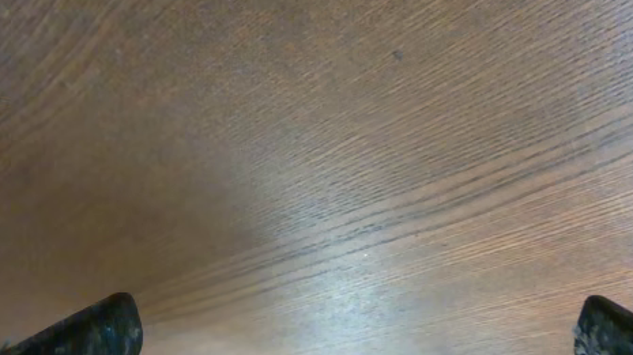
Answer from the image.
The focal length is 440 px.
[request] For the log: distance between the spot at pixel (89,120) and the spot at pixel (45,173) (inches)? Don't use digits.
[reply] three inches
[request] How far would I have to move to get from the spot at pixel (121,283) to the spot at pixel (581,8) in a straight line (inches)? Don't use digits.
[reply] fourteen inches
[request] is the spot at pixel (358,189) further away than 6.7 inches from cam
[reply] yes
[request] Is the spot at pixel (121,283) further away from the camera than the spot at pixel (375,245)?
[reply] yes
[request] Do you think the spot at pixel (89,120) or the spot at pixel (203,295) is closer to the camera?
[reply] the spot at pixel (89,120)
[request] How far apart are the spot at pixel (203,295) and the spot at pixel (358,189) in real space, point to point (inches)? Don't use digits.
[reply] seven inches
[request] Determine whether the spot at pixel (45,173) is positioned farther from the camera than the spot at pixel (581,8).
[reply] yes
